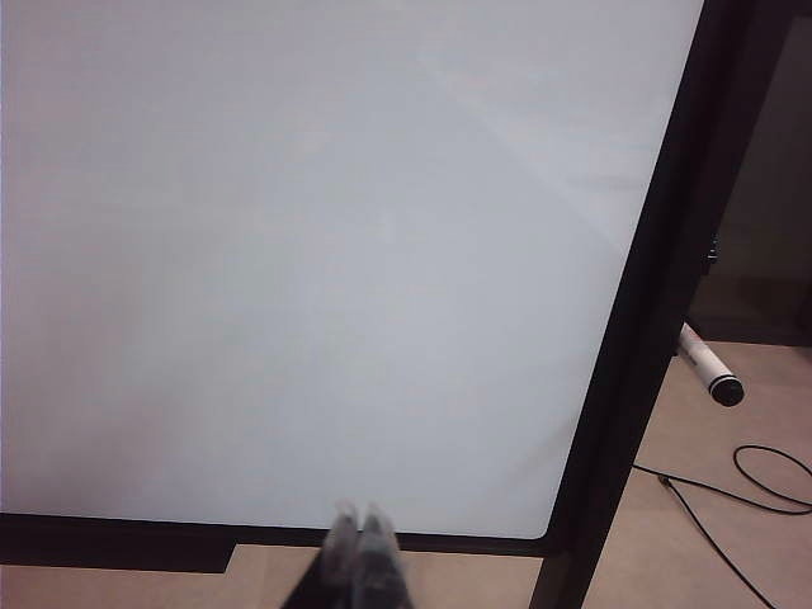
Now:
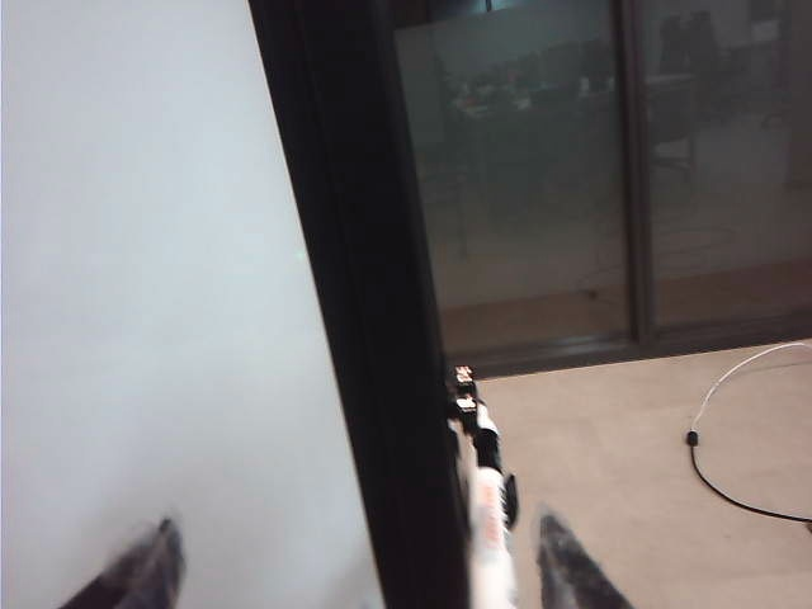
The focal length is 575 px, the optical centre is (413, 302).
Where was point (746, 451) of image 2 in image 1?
hidden
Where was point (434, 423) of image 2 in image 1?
[706, 249]
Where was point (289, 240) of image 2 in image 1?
[657, 110]
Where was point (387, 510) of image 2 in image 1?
[642, 304]
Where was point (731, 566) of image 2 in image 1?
hidden
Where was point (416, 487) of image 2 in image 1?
[674, 290]
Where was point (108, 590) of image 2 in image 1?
on the gripper
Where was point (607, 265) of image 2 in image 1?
hidden
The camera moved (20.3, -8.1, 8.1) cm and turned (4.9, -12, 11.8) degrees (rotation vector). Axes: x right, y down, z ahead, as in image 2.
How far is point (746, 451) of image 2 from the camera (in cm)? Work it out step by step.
Match in image 1: hidden, so can't triangulate
Estimated depth ≈ 143.0 cm
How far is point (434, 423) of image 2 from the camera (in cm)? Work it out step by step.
Match in image 1: (706, 249)
Lens distortion: small
With the camera's turn undone = (706, 249) rotated by (-4.9, 12, -11.8) degrees = (859, 214)
Disparity in x = 859 - 434 = 425 px
Pixels from centre = 859 - 413 = 446 px
Depth = (focal length · move right - pixels from centre · move ahead) / disparity = (575 · 20.3 - 446 · 8.1) / 425 = (11672.5 - 3612.6) / 425 = 8059.9 / 425 = 19.0 cm
